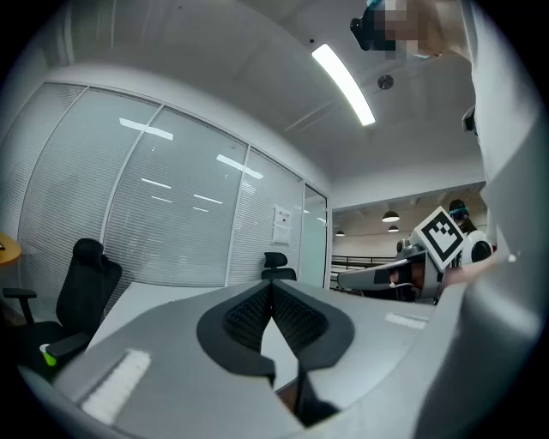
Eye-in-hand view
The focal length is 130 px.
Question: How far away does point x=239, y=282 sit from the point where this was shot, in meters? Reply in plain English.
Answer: Maybe 1.21 meters.

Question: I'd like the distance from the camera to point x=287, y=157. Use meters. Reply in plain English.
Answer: I'd estimate 2.03 meters.

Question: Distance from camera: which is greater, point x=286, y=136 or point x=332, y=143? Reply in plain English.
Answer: Point x=332, y=143 is the more distant one.

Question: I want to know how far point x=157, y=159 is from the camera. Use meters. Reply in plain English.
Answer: Estimated at 0.84 meters.

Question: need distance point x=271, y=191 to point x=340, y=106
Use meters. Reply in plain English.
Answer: Roughly 2.01 meters.

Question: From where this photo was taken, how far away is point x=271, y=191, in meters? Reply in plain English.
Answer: Roughly 1.68 meters from the viewpoint.

